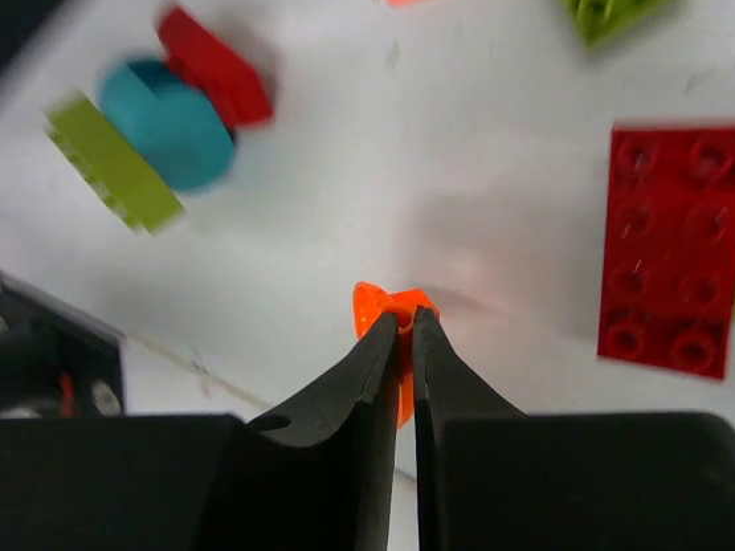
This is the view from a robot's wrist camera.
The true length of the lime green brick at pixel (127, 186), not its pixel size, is 6.9 centimetres.
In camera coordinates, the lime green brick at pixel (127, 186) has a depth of 21.4 centimetres.
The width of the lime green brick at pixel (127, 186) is 2.4 centimetres.
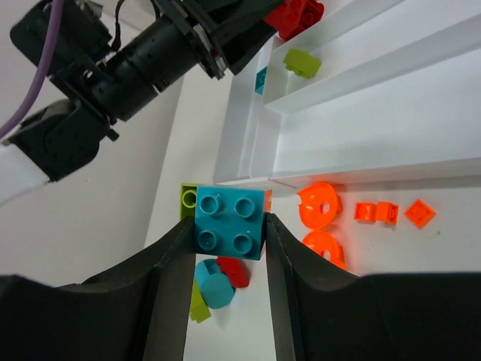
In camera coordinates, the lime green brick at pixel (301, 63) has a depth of 34.5 centimetres.
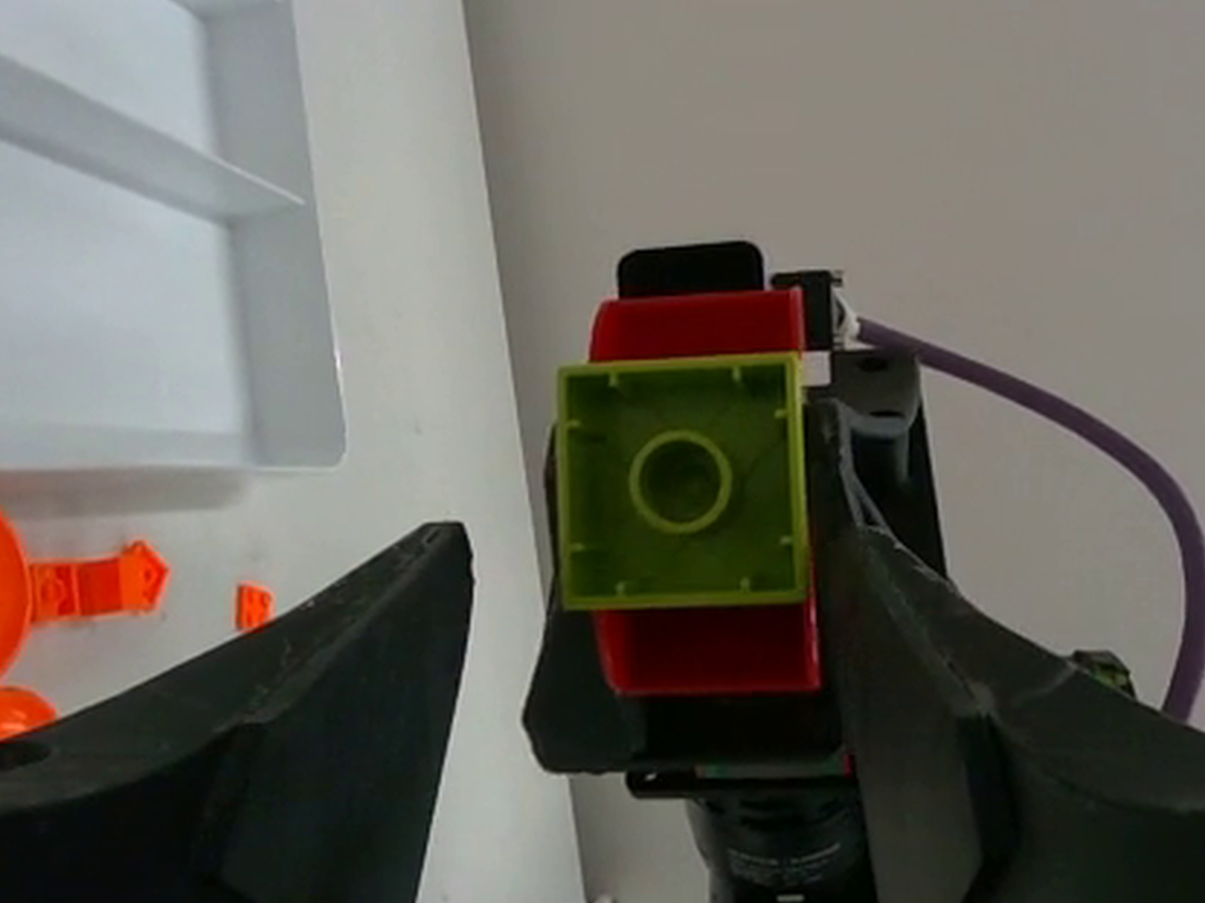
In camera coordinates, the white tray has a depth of 32.4 centimetres.
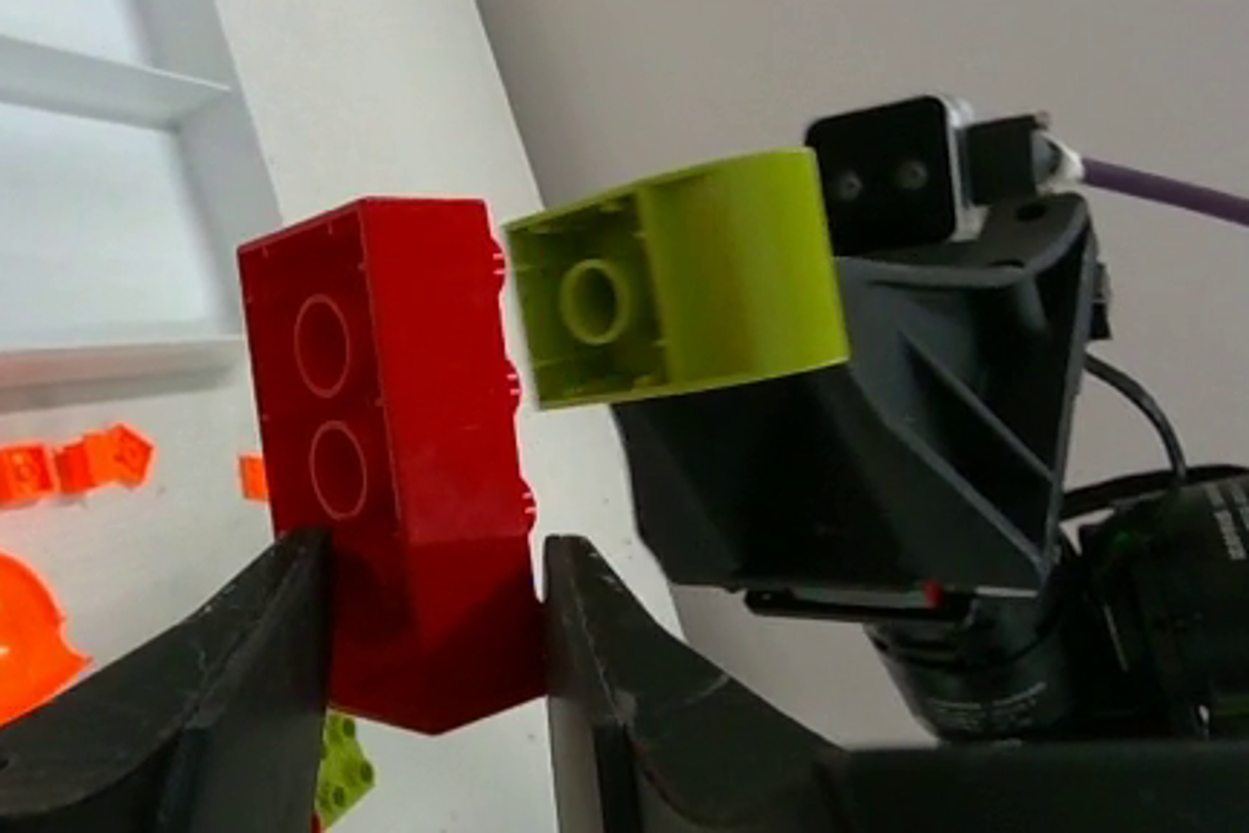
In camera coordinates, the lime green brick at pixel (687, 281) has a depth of 16.6 centimetres.
